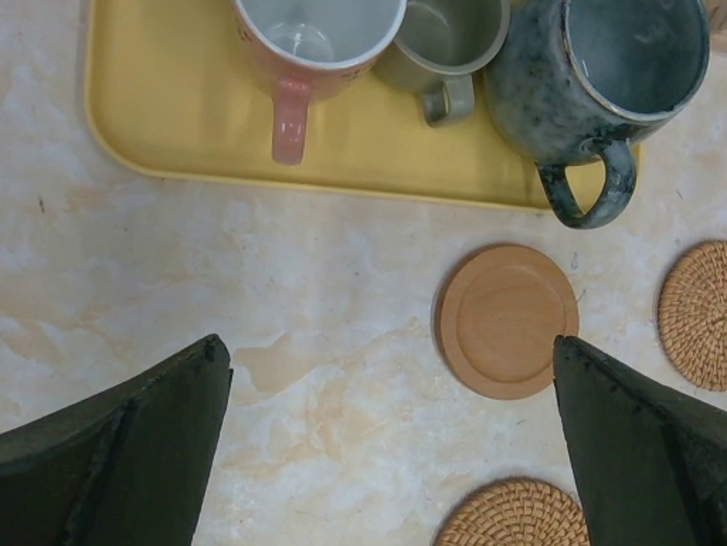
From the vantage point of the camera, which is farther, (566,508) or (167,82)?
(566,508)

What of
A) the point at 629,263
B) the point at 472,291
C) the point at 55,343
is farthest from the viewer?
the point at 629,263

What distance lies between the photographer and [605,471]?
11.0 centimetres

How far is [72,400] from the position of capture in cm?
27.0

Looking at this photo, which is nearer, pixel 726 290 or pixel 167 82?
pixel 167 82

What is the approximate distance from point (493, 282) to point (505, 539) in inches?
5.89

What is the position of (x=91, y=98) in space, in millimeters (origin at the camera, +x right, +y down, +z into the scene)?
(-129, -82, 267)

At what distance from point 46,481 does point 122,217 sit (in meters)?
0.224

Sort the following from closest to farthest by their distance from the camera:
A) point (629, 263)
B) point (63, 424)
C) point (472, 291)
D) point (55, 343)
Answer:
point (63, 424), point (55, 343), point (472, 291), point (629, 263)

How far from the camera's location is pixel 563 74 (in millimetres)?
239

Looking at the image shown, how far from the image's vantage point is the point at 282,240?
293 mm

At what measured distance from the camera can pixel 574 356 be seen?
5.07 inches

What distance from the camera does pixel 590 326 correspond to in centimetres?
33.5

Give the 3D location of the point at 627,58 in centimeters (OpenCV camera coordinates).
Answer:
(13.9, -11.2, 28.4)

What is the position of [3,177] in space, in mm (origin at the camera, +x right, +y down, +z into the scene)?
(-168, -44, 264)

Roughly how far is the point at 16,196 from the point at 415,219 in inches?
7.78

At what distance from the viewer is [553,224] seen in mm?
330

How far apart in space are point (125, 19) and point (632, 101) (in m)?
0.259

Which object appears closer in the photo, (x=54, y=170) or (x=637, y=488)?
(x=637, y=488)

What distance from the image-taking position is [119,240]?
0.904 ft

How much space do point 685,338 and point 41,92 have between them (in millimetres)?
390

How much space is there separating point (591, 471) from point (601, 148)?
0.594 feet

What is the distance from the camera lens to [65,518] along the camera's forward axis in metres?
0.077
